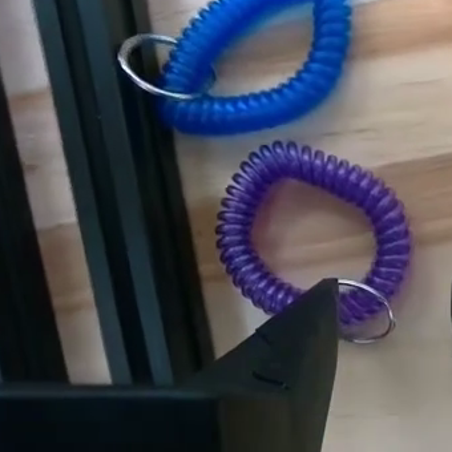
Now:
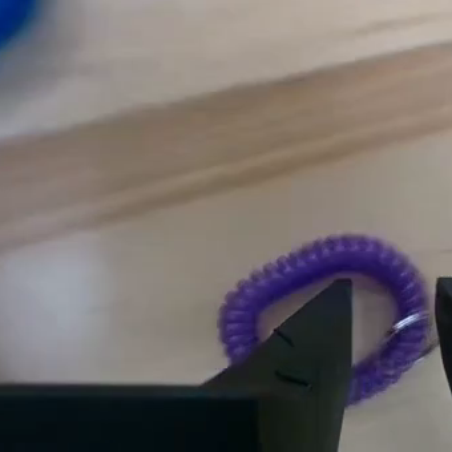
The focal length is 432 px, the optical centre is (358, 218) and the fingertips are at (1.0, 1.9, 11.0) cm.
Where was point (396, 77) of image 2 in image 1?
out of view
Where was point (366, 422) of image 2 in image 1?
out of view
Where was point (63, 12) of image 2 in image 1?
[352, 90]
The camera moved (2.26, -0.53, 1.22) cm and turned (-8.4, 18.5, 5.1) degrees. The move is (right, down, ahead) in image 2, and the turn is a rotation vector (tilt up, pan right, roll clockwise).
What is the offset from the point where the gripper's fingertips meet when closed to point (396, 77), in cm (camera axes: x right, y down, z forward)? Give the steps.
In image 1: out of view, so can't triangulate
Depth by eye ≈ 10.7 cm
Right of the camera = (x - centre x) * depth / focal length = (396 - 358) * 10.7 / 432 = 0.9 cm
Down from the camera = (y - centre y) * depth / focal length = (77 - 218) * 10.7 / 432 = -3.5 cm
Offset = (right, down, depth) - fingertips = (0.9, -3.5, 10.7) - (1.0, 1.9, 11.0) = (-0.1, -5.4, -0.3) cm
Would the fingertips close on that exact spot? no
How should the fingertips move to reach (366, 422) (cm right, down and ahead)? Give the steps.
In image 1: out of view, so can't triangulate
Depth by eye ≈ 12.8 cm
Right of the camera = (x - centre x) * depth / focal length = (366 - 358) * 12.8 / 432 = 0.2 cm
Down from the camera = (y - centre y) * depth / focal length = (422 - 218) * 12.8 / 432 = 6.0 cm
Offset = (right, down, depth) - fingertips = (0.2, 6.0, 12.8) - (1.0, 1.9, 11.0) = (-0.8, 4.1, 1.8) cm
Would the fingertips close on that exact spot? no
